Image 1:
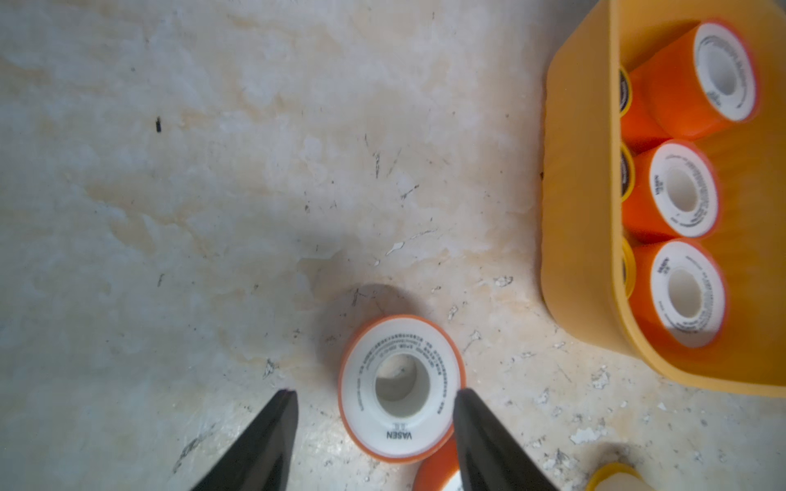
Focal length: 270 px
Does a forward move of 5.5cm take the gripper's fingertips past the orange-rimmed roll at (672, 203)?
no

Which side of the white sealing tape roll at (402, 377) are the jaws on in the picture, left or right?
left

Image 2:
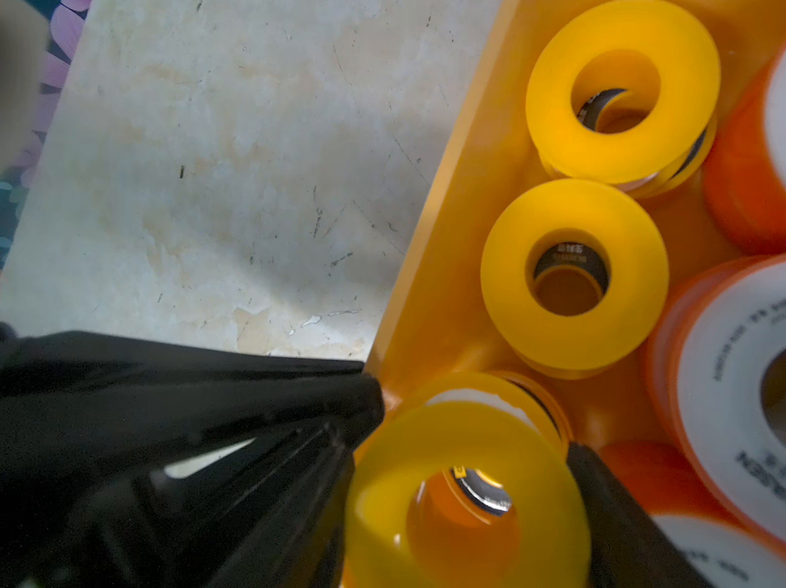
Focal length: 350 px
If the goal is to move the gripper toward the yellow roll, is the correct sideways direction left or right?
right

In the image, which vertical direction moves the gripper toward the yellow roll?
up

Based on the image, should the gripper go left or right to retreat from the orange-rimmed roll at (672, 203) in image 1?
left

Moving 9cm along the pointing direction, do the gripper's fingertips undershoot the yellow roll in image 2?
no

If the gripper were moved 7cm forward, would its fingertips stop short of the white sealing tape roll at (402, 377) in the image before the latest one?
no

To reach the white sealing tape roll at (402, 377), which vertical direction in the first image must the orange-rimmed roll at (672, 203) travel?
down

